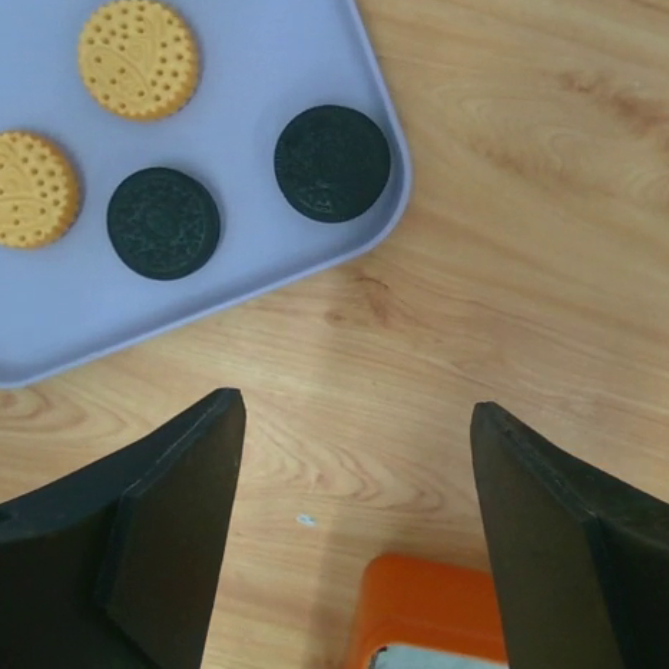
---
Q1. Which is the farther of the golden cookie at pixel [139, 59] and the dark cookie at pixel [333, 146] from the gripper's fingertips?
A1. golden cookie

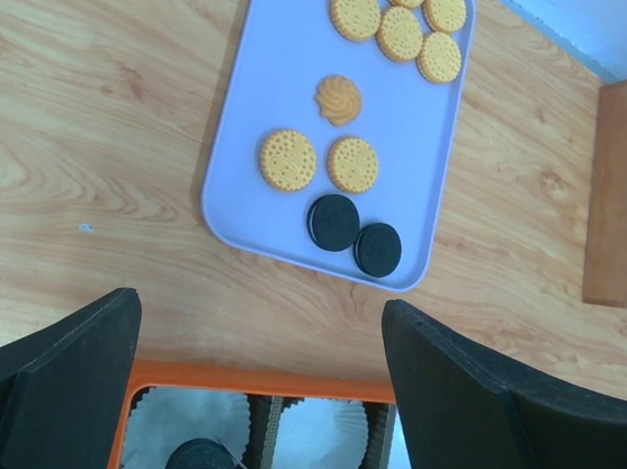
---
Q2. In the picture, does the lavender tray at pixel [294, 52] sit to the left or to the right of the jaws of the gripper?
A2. right

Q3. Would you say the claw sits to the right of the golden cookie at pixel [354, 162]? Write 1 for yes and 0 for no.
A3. 0

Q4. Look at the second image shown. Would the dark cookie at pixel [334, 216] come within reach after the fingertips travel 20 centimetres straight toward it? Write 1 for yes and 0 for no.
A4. 0

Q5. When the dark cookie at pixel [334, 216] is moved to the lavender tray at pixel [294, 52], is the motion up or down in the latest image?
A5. up

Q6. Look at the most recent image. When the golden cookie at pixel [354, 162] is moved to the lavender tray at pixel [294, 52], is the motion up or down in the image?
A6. up

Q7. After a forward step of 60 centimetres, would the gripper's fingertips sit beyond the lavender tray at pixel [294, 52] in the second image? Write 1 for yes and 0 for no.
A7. 1

